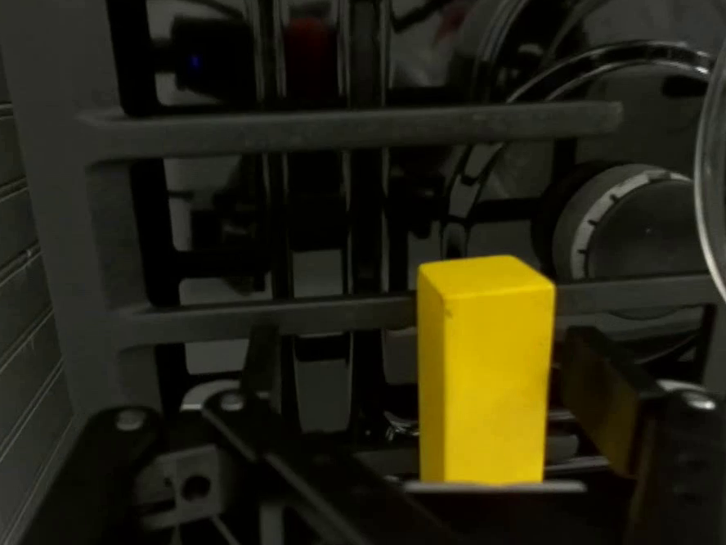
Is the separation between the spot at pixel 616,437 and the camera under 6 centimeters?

no

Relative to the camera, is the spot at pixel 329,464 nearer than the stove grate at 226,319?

yes

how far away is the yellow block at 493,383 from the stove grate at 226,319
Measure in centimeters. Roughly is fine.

7 centimeters

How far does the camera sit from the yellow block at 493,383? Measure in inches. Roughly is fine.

6 inches

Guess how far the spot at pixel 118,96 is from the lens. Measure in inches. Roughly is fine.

5 inches

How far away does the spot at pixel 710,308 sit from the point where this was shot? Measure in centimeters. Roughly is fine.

20 centimeters

